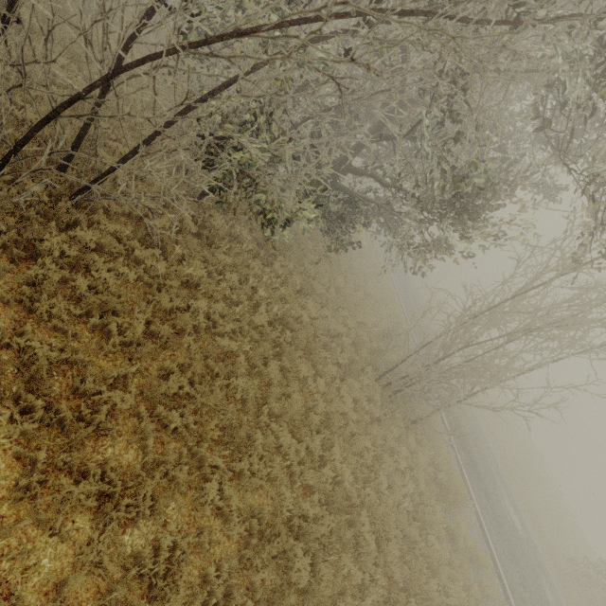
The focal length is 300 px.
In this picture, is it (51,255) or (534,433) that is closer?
(51,255)

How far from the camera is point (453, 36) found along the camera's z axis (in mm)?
2924

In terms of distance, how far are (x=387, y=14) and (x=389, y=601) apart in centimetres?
1067

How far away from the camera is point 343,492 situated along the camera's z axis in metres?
7.79

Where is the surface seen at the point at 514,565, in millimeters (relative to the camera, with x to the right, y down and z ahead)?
(8818, 10948, 12625)

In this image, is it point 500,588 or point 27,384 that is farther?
point 500,588

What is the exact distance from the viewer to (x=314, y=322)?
1127 centimetres

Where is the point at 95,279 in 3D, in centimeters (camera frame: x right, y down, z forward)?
(-411, -46, 600)

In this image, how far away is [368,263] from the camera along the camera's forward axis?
23.4 metres

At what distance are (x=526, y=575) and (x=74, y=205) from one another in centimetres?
2102

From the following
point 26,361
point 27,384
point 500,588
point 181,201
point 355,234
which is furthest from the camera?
point 355,234

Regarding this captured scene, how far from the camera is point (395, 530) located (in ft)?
26.4

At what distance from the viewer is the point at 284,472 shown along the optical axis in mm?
7016

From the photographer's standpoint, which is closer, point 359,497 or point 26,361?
point 26,361

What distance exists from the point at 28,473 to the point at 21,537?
693 mm

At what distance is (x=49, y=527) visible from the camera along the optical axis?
12.5ft

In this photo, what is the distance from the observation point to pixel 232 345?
285 inches

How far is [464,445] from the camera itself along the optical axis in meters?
16.5

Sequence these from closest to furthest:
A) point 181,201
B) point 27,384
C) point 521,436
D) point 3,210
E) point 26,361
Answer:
point 26,361
point 27,384
point 3,210
point 181,201
point 521,436

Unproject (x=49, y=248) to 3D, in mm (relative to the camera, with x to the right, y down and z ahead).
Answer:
(-4558, -980, 5453)

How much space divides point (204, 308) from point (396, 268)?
27.8m

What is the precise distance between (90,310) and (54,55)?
8278 mm
